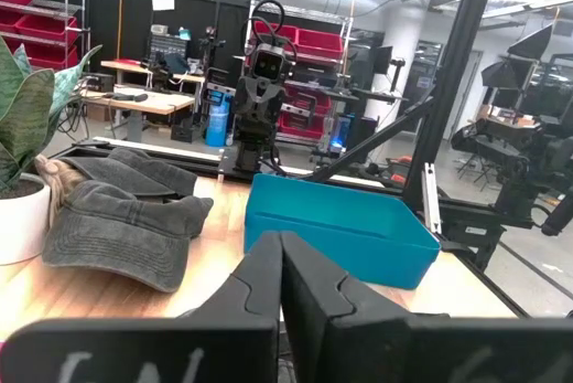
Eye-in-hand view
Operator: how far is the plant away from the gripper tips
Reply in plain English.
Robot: Approximately 34.9 centimetres.
